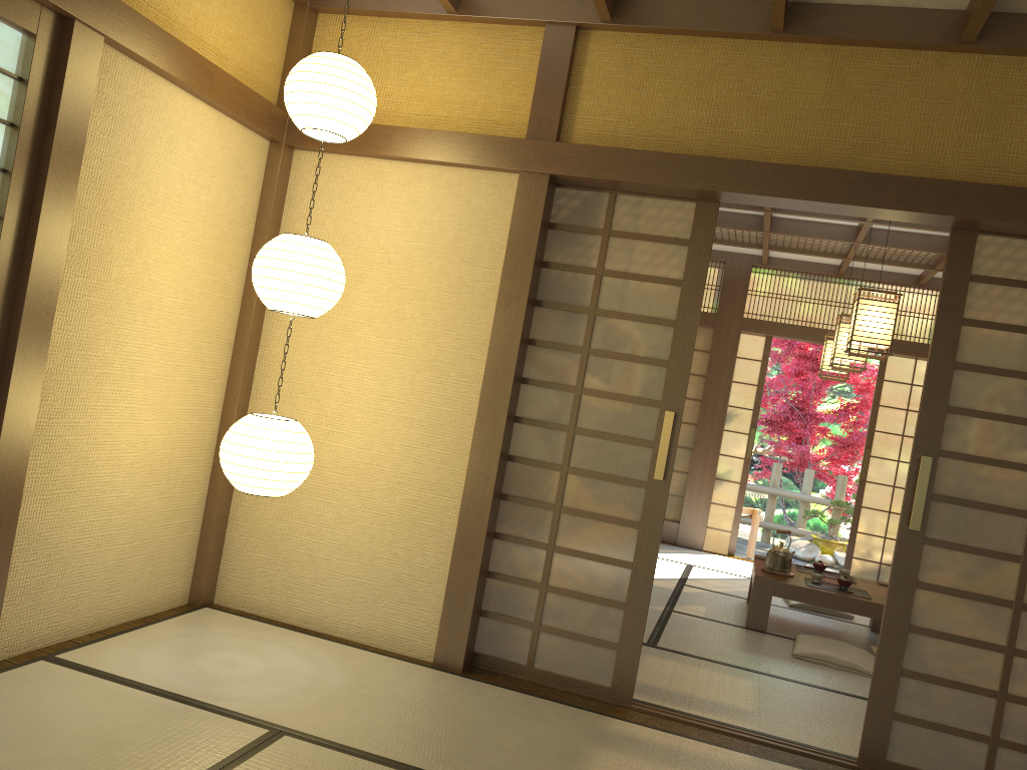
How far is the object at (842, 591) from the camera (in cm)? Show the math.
Endpoints: (803, 578), (869, 595)
Actual size ≈ 44.7 cm
Apparent size = √((869 - 803)² + (595 - 578)²) = 68 px
Focal length ≈ 890 px
Distance from the camera = focal length × actual size / apparent size = 890 × 44.7 / 68 = 585.0 cm
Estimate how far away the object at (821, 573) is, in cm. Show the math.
Endpoints: (797, 569), (849, 571)
Actual size ≈ 37.1 cm
Apparent size = √((849 - 797)² + (571 - 569)²) = 52 px
Distance from the camera = focal length × actual size / apparent size = 890 × 37.1 / 52 = 635.0 cm
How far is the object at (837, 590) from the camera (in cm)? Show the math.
Endpoints: (818, 587), (853, 592)
Actual size ≈ 22.6 cm
Apparent size = √((853 - 818)² + (592 - 587)²) = 35 px
Distance from the camera = focal length × actual size / apparent size = 890 × 22.6 / 35 = 574.7 cm
